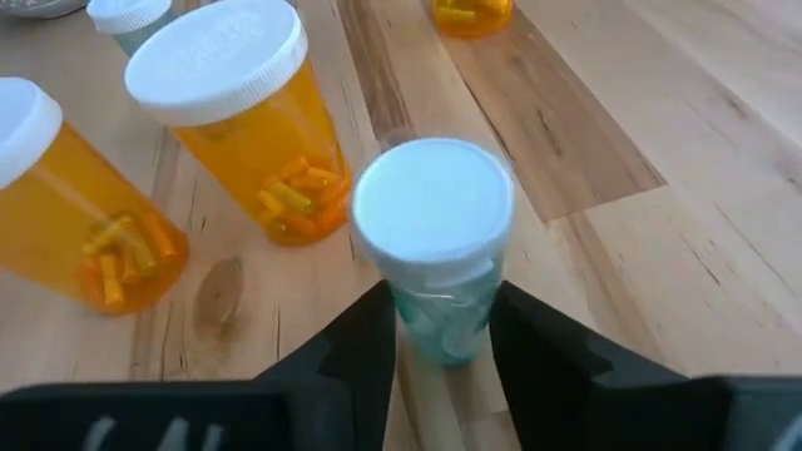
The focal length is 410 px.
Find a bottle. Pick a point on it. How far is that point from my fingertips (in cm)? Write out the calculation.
Where the fingertips would meet: at (450, 295), depth ≈ 10.9 cm
Bottle: at (218, 74), depth ≈ 9.6 cm
Forward = object depth - fingertip depth = 9.6 - 10.9 = -1.3 cm
Right of the fingertips ≈ -5.6 cm
Down from the fingertips ≈ -5.5 cm
Distance = √(forward² + right² + down²) = √((-1.3)² + (-5.6)² + (-5.5)²) = 8.0 cm
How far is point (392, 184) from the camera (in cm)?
7.1
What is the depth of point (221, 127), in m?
0.096
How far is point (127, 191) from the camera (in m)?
0.127
